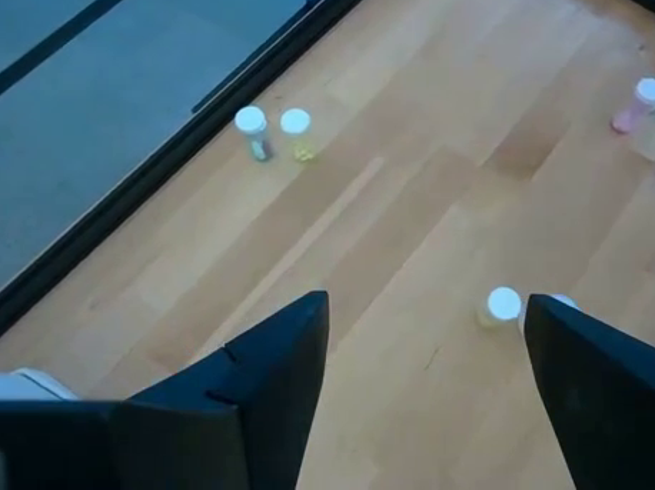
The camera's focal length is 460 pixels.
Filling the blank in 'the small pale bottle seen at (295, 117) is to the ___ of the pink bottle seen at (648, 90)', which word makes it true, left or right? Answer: left
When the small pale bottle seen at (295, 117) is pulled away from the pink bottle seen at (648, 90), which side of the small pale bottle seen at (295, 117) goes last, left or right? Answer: right
